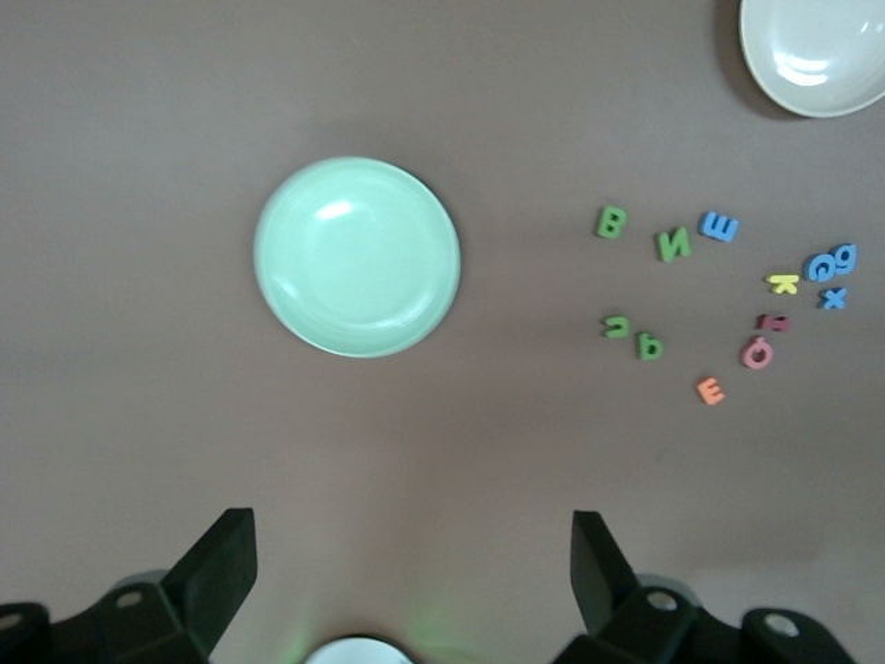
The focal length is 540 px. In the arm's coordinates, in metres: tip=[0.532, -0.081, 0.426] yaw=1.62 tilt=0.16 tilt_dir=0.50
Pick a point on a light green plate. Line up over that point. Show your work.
Light green plate: pixel (357, 256)
Where the gripper would land: (408, 304)
Offset right in the image ≈ -0.052 m
Offset up in the image ≈ 0.052 m
Image right, in the arm's axes = (cos(yaw), sin(yaw)) = (cos(1.62), sin(1.62)) = (-0.049, 0.999)
Image up, in the arm's axes = (-sin(yaw), cos(yaw)) = (-0.999, -0.049)
Move = offset right × image right + offset up × image up = -0.052 × (-0.049, 0.999) + 0.052 × (-0.999, -0.049) = (-0.049, -0.054) m
New position = tip + move = (0.532, -0.081) + (-0.049, -0.054) = (0.483, -0.135) m
Length of the move = √((-0.049)² + (-0.054)²) = 0.073 m
Lined up before moving (within 0.02 m)? 0.073 ≥ 0.02, so no
